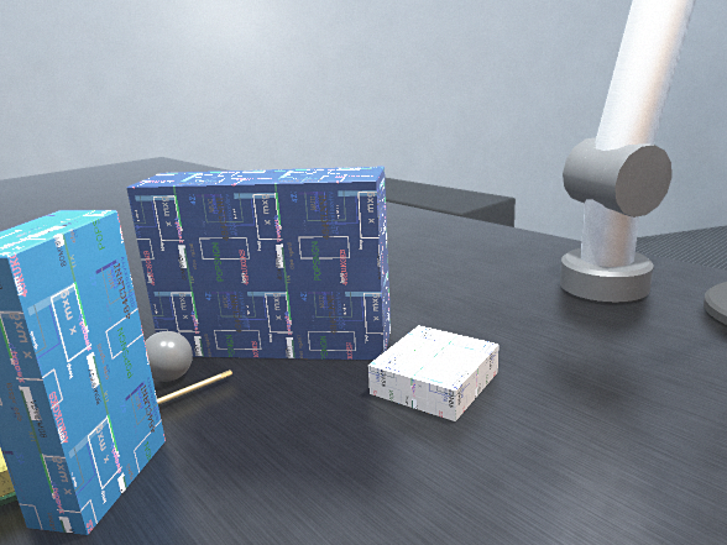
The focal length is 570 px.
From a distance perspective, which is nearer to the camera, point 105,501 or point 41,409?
point 41,409

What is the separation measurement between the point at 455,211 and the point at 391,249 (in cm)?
102.0

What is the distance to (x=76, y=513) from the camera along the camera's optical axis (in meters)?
0.316

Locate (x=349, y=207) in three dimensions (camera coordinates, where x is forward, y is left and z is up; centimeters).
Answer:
(44.8, 1.1, 5.2)

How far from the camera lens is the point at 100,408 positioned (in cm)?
33.0

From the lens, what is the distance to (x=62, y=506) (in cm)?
31.6

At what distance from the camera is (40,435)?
0.300 meters

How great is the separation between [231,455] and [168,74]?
2.629 metres

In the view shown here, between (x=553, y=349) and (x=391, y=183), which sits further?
(x=391, y=183)

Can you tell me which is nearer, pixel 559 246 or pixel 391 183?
pixel 559 246

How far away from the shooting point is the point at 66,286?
30.1 centimetres

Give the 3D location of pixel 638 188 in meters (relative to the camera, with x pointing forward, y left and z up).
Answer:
(0.540, -0.263, 0.080)

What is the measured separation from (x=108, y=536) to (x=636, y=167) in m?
0.516

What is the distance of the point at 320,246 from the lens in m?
0.463

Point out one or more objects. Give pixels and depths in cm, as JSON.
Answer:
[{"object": "ball", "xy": [168, 355], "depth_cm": 45.8}, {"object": "box", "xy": [267, 261], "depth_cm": 47.4}]

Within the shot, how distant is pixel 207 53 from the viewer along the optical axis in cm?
266.2

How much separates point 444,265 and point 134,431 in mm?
445

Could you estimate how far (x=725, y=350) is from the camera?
0.477m
